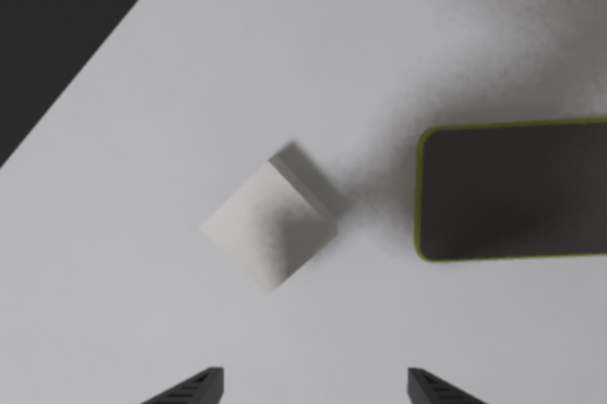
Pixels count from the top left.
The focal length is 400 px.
What's the approach distance from the fingertips to the phone at (564,187)?
Answer:
Approximately 7.1 cm
The phone at (564,187) — how much sideways and how much up or down to line up?
Answer:
12.8 cm to the right / 7.2 cm up
how far ahead of the gripper tips is the surface at (597,308) along its axis
Answer:
Approximately 9.4 cm
In gripper coordinates, how is the surface at (137,188) offset from the fingertips?
Answer:
9.7 cm to the left / 7.2 cm up / 8.2 cm forward
Sideways, where's the surface at (597,308) compared to the fingertips?
Answer:
16.6 cm to the right
What distance along the pointing axis separates the jaws from the surface at (552,150)?
Answer:
Approximately 6.7 cm
Work out how much the end effector should move sideways and vertically to point at the surface at (552,150).
Answer:
11.9 cm to the right / 9.0 cm up
